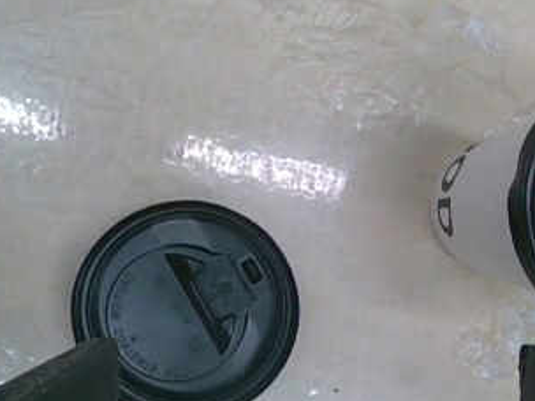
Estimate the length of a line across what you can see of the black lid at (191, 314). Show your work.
Actual span ≈ 9.4 cm
Edges: (125, 221), (253, 399)
Span in the image = √((253 − 125)² + (399 − 221)²) = 219 px
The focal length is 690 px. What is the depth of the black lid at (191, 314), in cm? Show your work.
Depth = focal length × actual span / span in the image = 690 × 9.4 / 219 = 29.6 cm
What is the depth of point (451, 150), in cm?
34.4
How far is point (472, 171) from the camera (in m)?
0.289
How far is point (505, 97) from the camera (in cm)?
35.3
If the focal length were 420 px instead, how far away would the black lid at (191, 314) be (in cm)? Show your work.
Depth = focal length × actual span / span in the image = 420 × 9.4 / 219 = 18.0 cm
